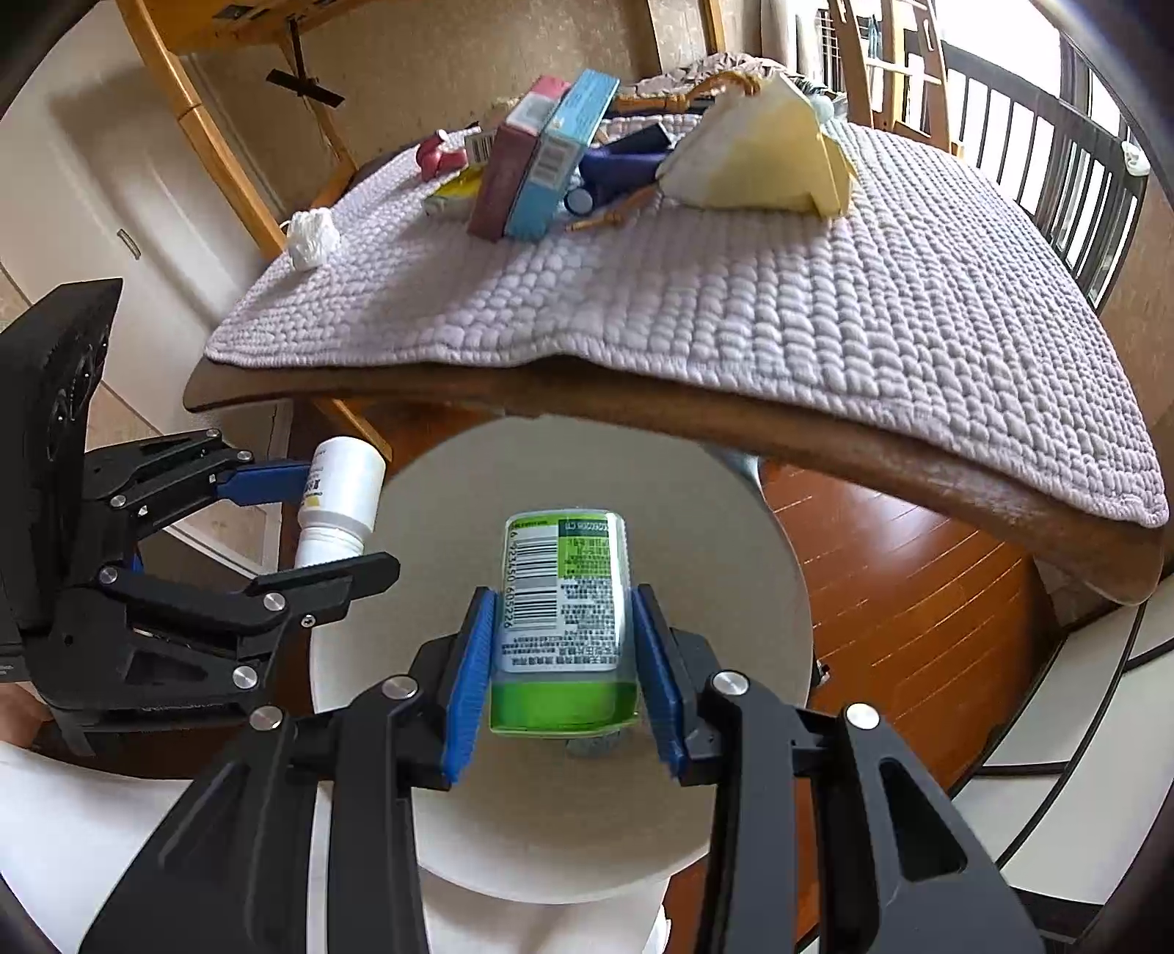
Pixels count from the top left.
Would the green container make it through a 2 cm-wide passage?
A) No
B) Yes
A)
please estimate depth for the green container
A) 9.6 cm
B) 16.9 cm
A)
